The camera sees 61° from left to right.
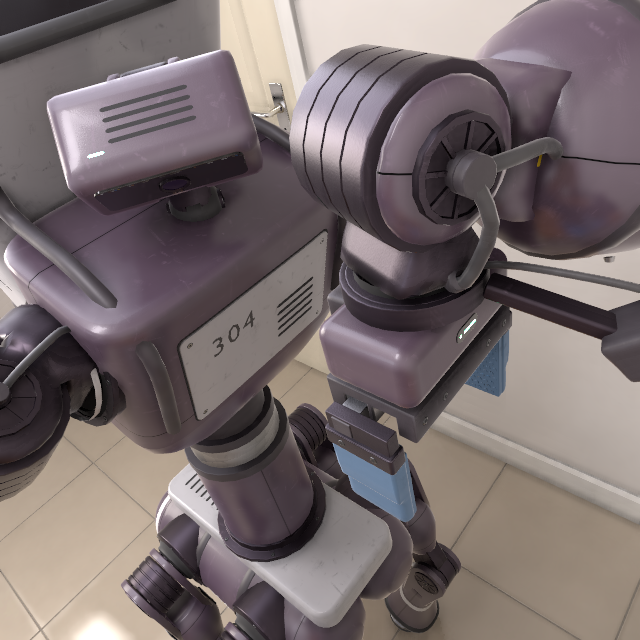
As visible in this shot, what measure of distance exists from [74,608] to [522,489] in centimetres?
131.6

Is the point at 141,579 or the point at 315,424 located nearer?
the point at 141,579

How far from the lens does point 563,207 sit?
0.234 m

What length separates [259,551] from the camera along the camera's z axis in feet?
2.933

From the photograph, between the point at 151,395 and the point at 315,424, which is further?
the point at 315,424

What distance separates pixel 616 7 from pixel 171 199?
0.358 metres

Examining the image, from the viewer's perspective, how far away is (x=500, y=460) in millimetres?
1625

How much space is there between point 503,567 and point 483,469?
29.6cm

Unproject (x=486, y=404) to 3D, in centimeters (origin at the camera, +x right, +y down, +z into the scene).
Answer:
(47.0, 23.9, 153.5)

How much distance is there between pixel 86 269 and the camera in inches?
16.82

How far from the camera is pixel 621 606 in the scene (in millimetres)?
1262

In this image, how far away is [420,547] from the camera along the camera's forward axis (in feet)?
3.513

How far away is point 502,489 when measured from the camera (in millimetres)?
1551

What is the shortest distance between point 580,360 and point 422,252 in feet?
3.777

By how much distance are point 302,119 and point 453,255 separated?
8.1 centimetres

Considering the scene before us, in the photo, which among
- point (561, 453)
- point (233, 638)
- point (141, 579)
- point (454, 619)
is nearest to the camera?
point (233, 638)

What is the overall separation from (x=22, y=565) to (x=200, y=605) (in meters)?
1.003

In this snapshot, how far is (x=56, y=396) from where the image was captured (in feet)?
1.362

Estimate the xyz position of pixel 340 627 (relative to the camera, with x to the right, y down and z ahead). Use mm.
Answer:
(32, 478, 844)

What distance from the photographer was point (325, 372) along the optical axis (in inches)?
80.95

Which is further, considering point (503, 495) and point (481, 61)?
point (503, 495)

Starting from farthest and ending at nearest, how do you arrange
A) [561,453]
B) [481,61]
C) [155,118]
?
[561,453], [155,118], [481,61]

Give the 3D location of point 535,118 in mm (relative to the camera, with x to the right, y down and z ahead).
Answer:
(85, -79, 214)
